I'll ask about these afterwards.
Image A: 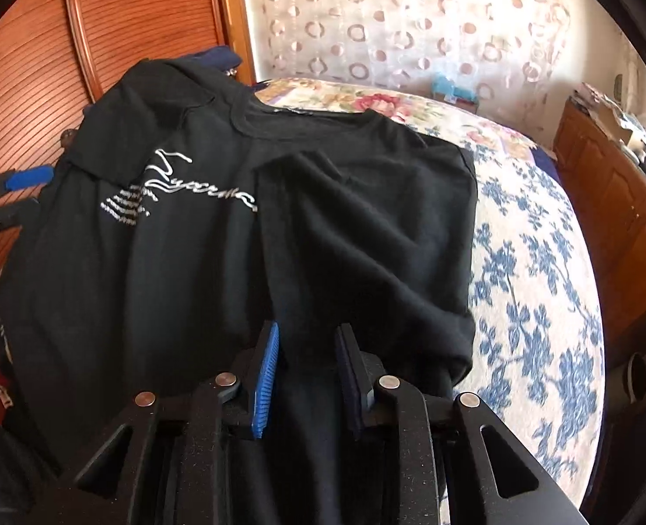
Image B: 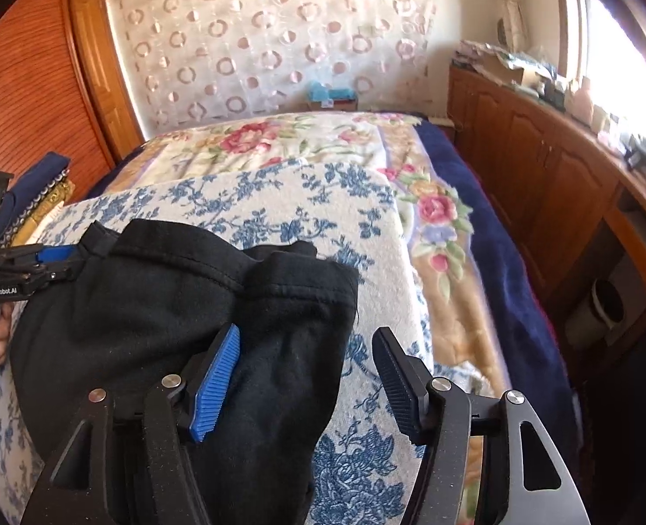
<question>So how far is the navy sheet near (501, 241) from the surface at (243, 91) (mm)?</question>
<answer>1875mm</answer>
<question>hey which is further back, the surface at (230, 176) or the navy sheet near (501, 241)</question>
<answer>the navy sheet near (501, 241)</answer>
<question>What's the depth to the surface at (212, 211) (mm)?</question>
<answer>237mm</answer>
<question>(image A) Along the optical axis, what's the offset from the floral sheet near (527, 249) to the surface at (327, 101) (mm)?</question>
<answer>845mm</answer>
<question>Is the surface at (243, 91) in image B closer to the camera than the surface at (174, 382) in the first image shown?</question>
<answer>no</answer>
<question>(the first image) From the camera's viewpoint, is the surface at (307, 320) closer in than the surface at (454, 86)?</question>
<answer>yes</answer>
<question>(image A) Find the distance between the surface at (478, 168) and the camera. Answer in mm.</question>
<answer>244mm</answer>
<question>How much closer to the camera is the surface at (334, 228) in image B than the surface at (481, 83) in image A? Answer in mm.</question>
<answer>1106mm</answer>
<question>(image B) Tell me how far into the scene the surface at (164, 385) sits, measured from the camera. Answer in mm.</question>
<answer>68mm</answer>
